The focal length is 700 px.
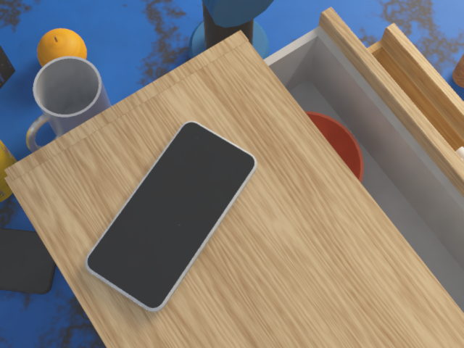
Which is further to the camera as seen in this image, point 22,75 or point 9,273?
point 22,75

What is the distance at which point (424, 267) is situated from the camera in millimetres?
551

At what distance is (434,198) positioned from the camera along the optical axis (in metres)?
0.640

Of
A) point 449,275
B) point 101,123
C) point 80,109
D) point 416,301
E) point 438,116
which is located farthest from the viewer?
point 80,109

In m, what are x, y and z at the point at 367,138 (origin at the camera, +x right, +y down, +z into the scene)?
(0.135, -0.035, 0.697)

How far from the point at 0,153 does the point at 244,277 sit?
0.368 m

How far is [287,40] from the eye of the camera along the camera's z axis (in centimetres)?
92.1

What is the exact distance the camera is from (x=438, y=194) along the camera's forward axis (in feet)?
2.060

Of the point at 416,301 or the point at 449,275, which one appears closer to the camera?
the point at 416,301

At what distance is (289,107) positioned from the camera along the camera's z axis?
23.60 inches

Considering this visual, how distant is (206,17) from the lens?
0.791 m

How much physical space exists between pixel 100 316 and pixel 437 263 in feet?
1.084

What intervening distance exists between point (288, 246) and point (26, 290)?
0.377 m

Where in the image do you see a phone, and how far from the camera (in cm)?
(171,216), 55.7 cm

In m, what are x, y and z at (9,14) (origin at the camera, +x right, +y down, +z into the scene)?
(-0.297, -0.214, 0.935)

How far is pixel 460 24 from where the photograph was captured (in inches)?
36.59

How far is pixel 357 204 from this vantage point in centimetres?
56.9

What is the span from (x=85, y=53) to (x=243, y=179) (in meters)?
0.400
